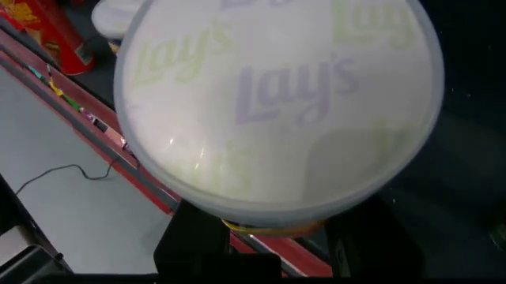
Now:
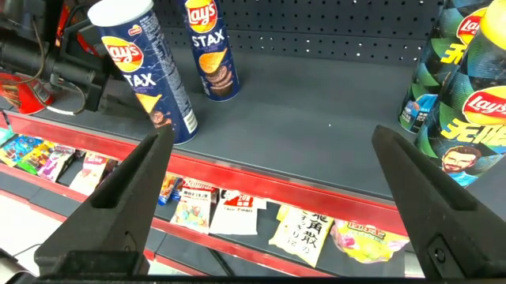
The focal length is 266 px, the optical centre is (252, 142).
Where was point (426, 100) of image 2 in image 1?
out of view
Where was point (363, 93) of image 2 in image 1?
[449, 166]
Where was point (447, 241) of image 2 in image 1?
on the gripper
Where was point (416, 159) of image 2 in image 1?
on the gripper
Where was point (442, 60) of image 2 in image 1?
out of view
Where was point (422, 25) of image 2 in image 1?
out of view
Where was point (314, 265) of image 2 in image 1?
out of view
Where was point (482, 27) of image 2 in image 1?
out of view
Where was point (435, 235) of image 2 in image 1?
on the gripper
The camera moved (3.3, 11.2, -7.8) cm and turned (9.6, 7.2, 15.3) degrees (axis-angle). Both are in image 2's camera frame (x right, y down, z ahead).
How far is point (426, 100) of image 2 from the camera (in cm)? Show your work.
In image 1: out of view, so can't triangulate
Depth by eye ≈ 33.8 cm
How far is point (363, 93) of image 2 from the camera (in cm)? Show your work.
In image 1: (449, 166)
Lens distortion: small
Without the rotation = (449, 166) rotated by (-9.6, -7.2, -15.3) degrees = (409, 162)
Shift in y = 162 - 93 = 69 px
Pixels from centre = 162 - 142 = 20 px
Depth = (focal length · move down - pixels from centre · move ahead) / shift = (266 · 11.2 - 20 · (-7.8)) / 69 = (2979.2 - (-156)) / 69 = 3135.2 / 69 = 45.4 cm
